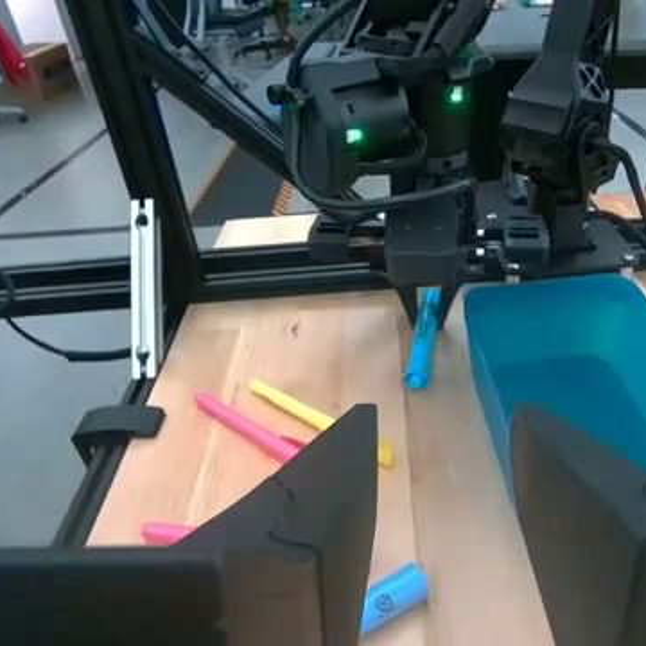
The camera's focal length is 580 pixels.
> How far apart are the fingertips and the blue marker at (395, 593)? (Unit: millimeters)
216 mm
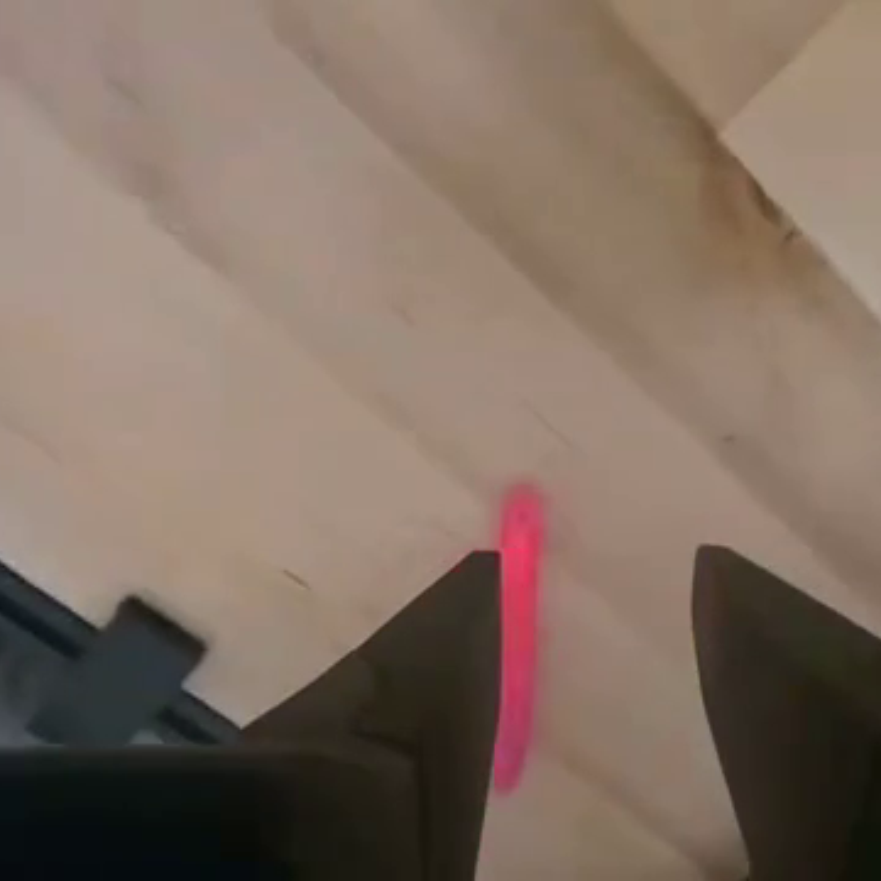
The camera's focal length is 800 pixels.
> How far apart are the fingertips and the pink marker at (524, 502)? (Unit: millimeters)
83 mm
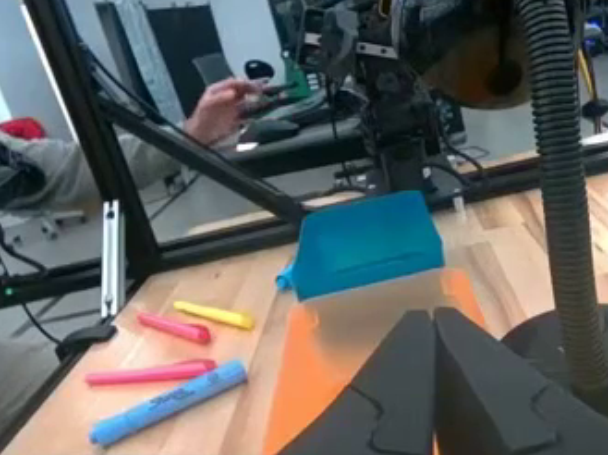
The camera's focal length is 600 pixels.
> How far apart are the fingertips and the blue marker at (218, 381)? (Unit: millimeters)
399 mm
